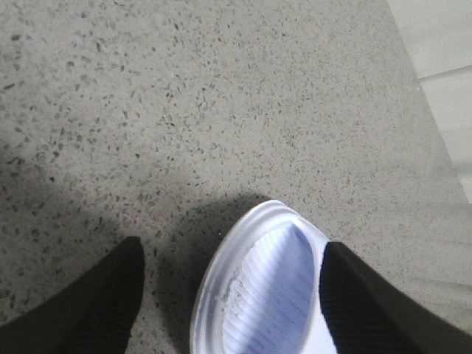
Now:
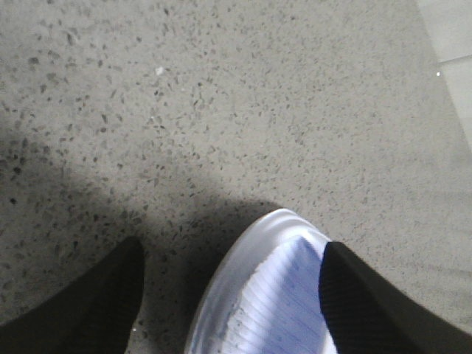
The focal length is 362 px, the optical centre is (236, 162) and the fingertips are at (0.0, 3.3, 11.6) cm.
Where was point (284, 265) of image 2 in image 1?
[276, 249]
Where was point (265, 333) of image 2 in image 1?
[262, 310]
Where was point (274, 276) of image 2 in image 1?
[268, 258]
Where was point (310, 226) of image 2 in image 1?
[300, 215]
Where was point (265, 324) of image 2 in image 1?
[262, 302]
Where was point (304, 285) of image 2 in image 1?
[295, 270]
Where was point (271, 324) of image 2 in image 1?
[266, 302]
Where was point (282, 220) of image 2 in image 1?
[274, 208]
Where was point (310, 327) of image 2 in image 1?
[300, 308]
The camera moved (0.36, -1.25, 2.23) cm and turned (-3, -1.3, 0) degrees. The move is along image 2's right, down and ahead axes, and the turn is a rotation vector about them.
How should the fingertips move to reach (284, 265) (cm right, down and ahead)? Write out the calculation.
In image 1: (276, 249)
Lens distortion: small
Without the rotation = (276, 249) rotated by (3, 1.3, 0) degrees = (284, 229)
Disparity in y = 229 − 265 = -36 px
Pixels from centre = 229 − 162 = 67 px
Depth = (focal length × move down − pixels from centre × move ahead) ÷ disparity = (362 × (-1.25) − 67 × 2.23) ÷ (-36) = (-452.5 − 149.41) ÷ (-36) = -601.91 ÷ (-36) = 16.7 cm
Right of the camera = (x − centre x) × depth ÷ focal length = (284 − 236) × 16.7 ÷ 362 = 2.2 cm
Down from the camera = (y − centre y) × depth ÷ focal length = (265 − 162) × 16.7 ÷ 362 = 4.8 cm
From the fingertips = (right, down, depth) − fingertips = (2.2, 4.8, 16.7) − (0.0, 3.3, 11.6) = (2.2, 1.5, 5.1) cm
If I closed now, would that point be between the fingertips? no
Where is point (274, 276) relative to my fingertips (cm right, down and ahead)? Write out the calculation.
In image 1: (268, 258)
Lens distortion: small
Without the rotation = (268, 258) rotated by (3, 1.3, 0) degrees = (276, 238)
Disparity in y = 238 − 276 = -38 px
Pixels from centre = 238 − 162 = 76 px
Depth = (focal length × move down − pixels from centre × move ahead) ÷ disparity = (362 × (-1.25) − 76 × 2.23) ÷ (-38) = (-452.5 − 169.48) ÷ (-38) = -621.98 ÷ (-38) = 16.4 cm
Right of the camera = (x − centre x) × depth ÷ focal length = (274 − 236) × 16.4 ÷ 362 = 1.7 cm
Down from the camera = (y − centre y) × depth ÷ focal length = (276 − 162) × 16.4 ÷ 362 = 5.2 cm
From the fingertips = (right, down, depth) − fingertips = (1.7, 5.2, 16.4) − (0.0, 3.3, 11.6) = (1.7, 1.9, 4.8) cm
If I closed now, would that point be between the fingertips? no
